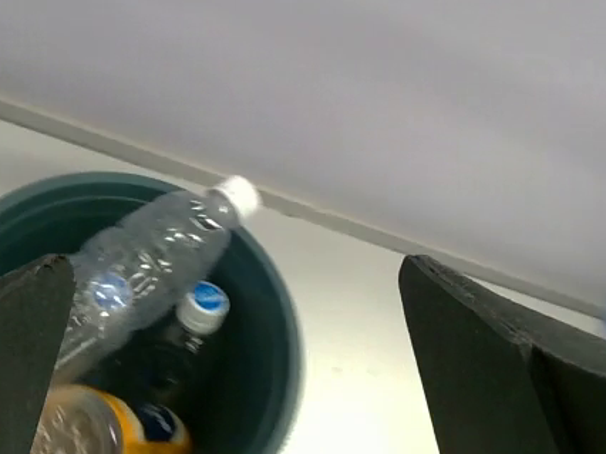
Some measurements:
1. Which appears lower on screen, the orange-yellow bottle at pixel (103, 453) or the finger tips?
The orange-yellow bottle at pixel (103, 453)
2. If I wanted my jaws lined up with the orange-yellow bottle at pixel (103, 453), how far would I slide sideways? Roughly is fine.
Left by 7 cm
